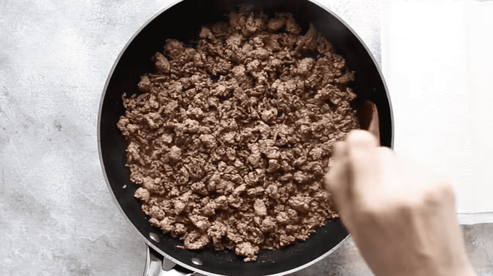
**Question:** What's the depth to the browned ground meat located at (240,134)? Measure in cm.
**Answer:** 68.6 centimeters from the camera.

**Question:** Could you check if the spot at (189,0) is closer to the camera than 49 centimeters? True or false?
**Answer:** false

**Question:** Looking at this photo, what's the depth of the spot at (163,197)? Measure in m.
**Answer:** I'd estimate 0.697 meters.

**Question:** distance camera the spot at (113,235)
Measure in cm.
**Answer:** It's 71.8 centimeters away.

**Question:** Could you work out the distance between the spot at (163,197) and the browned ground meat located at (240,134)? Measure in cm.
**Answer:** Approximately 10.2 centimeters.

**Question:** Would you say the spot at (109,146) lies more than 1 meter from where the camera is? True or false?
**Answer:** false

